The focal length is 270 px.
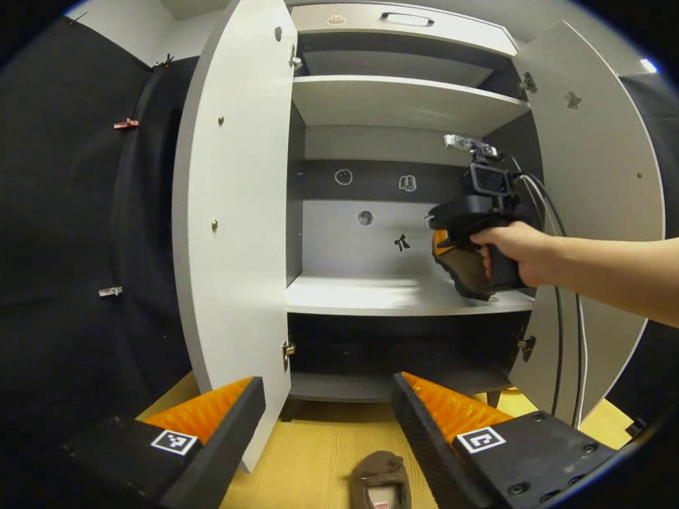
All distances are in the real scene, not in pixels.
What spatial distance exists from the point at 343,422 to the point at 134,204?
40.31 inches

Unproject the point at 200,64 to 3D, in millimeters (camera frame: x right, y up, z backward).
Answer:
(-108, 172, -138)

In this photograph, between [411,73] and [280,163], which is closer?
[280,163]

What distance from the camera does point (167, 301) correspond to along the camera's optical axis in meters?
0.85

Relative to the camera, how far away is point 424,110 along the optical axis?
49.7 centimetres

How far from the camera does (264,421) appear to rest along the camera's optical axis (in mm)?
291

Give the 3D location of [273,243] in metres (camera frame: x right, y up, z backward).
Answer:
(-0.088, 0.017, -0.348)

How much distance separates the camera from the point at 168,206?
2.734 feet

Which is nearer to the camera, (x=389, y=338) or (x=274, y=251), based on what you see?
(x=274, y=251)

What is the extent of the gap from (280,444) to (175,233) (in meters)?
0.49

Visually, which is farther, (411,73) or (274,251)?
(411,73)

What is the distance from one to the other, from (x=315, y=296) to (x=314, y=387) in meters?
0.20

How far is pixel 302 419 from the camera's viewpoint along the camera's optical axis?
0.47 m

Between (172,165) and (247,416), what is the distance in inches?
40.94

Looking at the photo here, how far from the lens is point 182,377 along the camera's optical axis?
0.87m

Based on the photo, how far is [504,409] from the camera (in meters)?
0.44

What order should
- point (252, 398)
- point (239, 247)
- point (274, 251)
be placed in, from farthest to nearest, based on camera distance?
point (274, 251) > point (239, 247) > point (252, 398)

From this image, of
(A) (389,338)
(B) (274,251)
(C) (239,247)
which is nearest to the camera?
(C) (239,247)

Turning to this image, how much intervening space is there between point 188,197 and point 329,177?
0.54 meters

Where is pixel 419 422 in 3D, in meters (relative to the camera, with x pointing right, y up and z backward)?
(0.036, -0.082, -0.090)

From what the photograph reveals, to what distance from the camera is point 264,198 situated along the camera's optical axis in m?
0.31

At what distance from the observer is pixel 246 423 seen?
0.10 metres

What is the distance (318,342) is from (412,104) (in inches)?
26.29
